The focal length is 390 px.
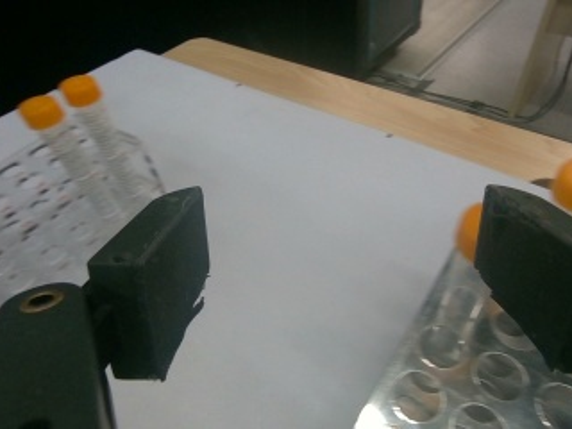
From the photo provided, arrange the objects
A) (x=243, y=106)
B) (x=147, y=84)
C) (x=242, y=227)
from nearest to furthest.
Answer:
(x=242, y=227) < (x=243, y=106) < (x=147, y=84)

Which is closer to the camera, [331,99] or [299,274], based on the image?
[299,274]

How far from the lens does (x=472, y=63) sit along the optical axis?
179.0 centimetres

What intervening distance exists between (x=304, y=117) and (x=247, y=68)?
0.582 feet

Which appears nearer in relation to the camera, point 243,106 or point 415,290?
point 415,290

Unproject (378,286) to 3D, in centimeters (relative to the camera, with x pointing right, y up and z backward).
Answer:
(6.3, -4.9, -26.1)

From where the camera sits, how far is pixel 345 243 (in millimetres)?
289

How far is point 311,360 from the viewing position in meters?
0.234

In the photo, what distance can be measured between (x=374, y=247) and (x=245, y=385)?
0.128 m

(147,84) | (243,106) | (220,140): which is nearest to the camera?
(220,140)

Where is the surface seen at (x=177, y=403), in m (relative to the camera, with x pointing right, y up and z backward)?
(-0.062, -0.109, -0.228)

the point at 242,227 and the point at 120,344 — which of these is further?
the point at 242,227

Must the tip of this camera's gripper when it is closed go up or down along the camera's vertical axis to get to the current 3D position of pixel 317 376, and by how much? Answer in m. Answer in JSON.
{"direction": "down", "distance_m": 0.088}

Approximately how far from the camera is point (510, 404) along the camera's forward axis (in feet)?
0.450

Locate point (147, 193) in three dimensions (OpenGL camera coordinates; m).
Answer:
(-0.108, 0.016, -0.313)

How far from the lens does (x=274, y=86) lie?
49.4cm

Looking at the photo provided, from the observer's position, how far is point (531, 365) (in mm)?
145

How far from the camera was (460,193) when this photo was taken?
307 millimetres

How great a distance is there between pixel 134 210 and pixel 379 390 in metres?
0.232

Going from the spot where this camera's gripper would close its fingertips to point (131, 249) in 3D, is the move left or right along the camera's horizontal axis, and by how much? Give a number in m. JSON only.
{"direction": "left", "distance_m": 0.045}

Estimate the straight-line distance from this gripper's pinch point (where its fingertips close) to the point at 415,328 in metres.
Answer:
0.077

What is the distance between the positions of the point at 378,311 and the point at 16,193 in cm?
24.8

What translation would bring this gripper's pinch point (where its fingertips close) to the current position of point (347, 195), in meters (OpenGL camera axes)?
(0.035, 0.022, -0.211)

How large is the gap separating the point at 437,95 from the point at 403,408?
171.5cm

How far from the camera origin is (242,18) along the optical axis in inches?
57.86

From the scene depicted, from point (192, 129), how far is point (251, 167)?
95 mm

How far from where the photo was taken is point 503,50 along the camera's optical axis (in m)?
1.838
